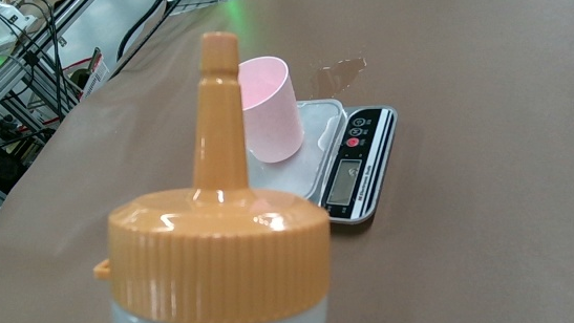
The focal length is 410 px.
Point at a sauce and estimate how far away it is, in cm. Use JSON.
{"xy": [218, 308], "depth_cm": 7.1}
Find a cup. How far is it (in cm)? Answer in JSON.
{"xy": [272, 109], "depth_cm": 35.4}
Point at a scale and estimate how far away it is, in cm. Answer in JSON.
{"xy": [342, 156], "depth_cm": 40.8}
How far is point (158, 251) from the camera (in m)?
0.072
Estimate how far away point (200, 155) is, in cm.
9.0
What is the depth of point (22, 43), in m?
1.275
